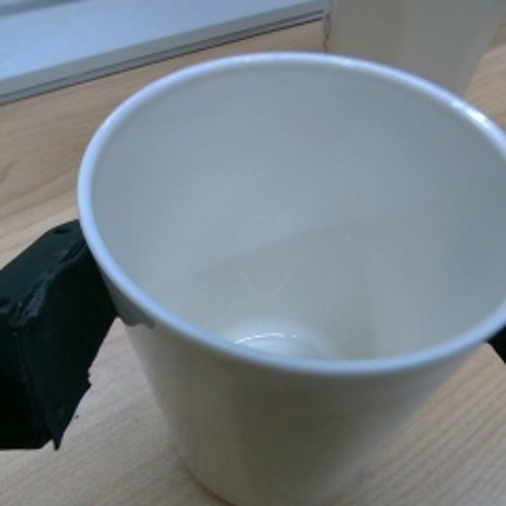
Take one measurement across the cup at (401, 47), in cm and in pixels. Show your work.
Actual size ≈ 6.9 cm
Edges: (327, 47), (488, 47)
Apparent size = 488 - 327 = 161 px
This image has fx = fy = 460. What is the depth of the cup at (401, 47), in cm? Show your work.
Depth = focal length * actual size / apparent size = 460 * 6.9 / 161 = 19.7 cm
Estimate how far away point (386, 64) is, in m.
0.196
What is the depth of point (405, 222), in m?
0.100
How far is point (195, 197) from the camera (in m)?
0.103
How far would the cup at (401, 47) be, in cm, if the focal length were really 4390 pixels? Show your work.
Depth = focal length * actual size / apparent size = 4390 * 6.9 / 161 = 188.1 cm
